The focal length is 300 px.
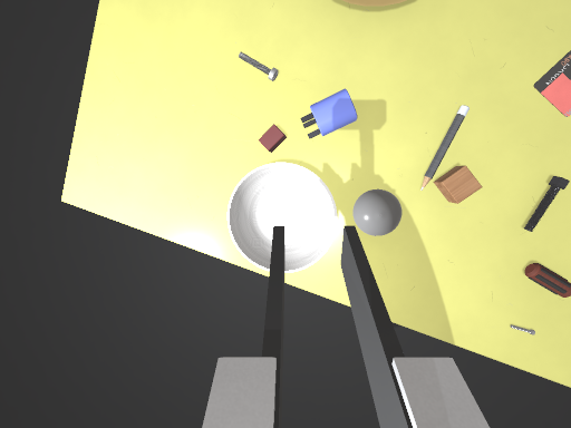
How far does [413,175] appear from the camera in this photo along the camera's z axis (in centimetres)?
37.9

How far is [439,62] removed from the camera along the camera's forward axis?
1.180ft

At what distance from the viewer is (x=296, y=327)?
1240 millimetres

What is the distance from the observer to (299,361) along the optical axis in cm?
125.6

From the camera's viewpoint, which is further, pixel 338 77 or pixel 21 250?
pixel 21 250

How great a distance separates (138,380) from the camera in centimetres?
139.2

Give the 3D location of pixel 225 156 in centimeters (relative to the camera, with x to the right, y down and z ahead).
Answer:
(-8.2, -7.9, 41.4)

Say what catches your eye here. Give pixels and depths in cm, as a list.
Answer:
- ball (377, 212): 33.6 cm
- plug (330, 114): 35.0 cm
- bolt (260, 66): 38.2 cm
- bowl (286, 206): 40.5 cm
- block (272, 138): 37.7 cm
- pencil (445, 144): 36.0 cm

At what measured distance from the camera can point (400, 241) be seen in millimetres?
391

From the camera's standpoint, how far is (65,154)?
4.319 ft

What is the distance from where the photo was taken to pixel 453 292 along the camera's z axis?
38.8cm

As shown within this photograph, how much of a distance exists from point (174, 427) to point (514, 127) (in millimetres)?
1696

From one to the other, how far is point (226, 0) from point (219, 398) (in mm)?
457

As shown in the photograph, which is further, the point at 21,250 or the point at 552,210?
the point at 21,250

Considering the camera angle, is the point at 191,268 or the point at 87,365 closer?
the point at 191,268

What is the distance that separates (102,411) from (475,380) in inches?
65.66

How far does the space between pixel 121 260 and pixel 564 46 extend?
58.89 inches

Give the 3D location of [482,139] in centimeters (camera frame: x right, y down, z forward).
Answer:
(23.7, -8.9, 36.2)
